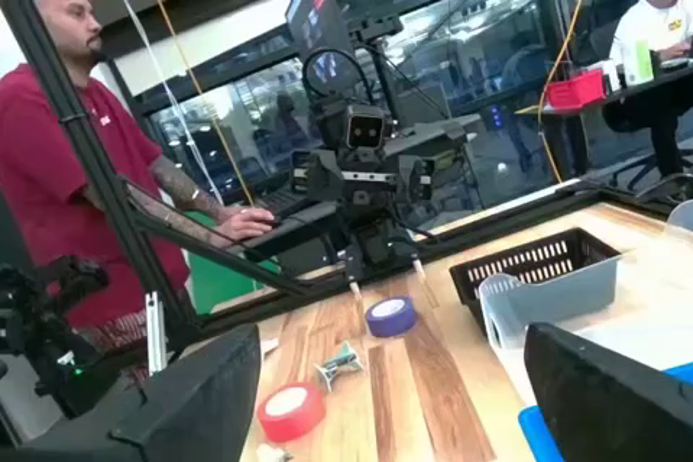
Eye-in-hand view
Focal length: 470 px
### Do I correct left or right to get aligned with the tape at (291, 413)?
left

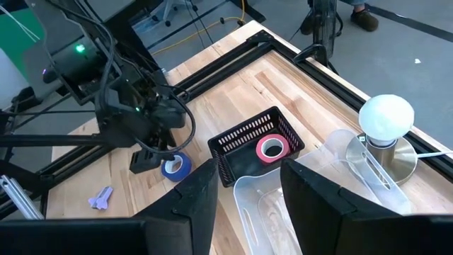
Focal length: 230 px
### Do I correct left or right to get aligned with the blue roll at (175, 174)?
left

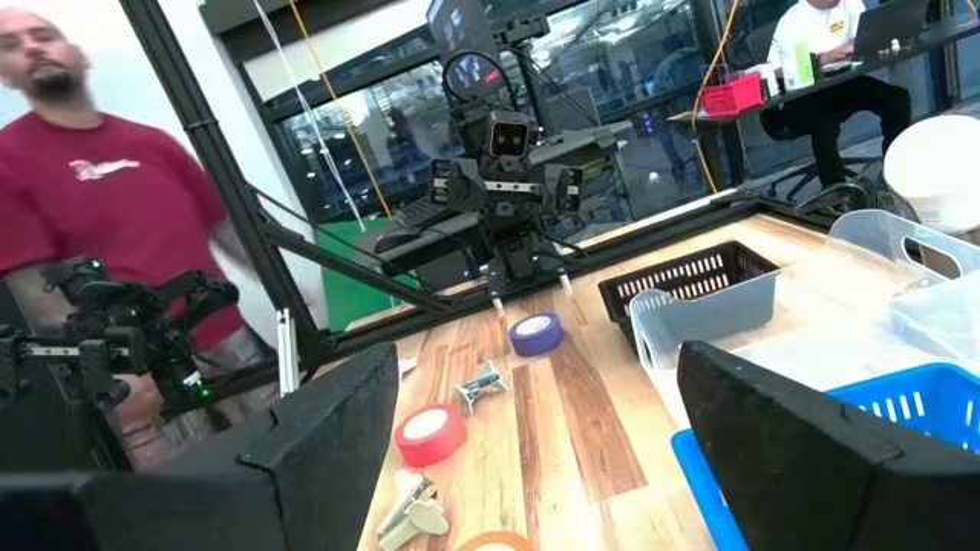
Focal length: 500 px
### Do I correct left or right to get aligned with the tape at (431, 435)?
left

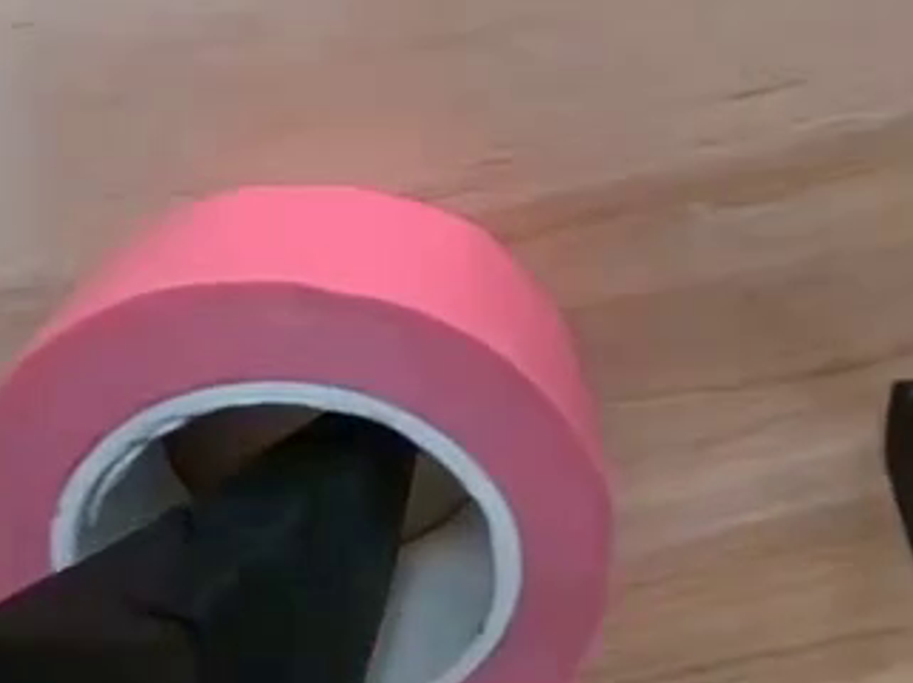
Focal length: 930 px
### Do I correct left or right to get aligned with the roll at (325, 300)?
left

